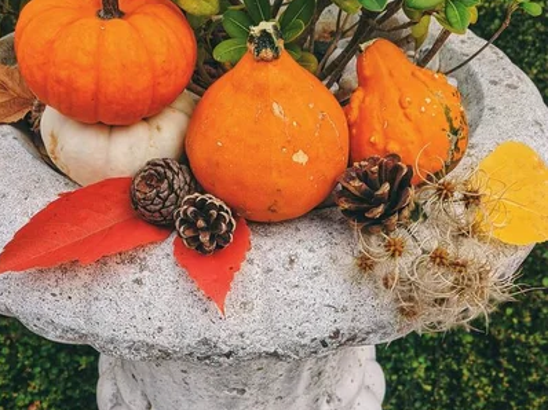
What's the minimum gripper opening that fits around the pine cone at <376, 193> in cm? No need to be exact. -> Approximately 5 centimeters.
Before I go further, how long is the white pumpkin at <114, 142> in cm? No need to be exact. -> Approximately 9 centimeters.
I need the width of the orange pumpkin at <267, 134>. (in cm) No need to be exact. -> Approximately 10 centimeters.
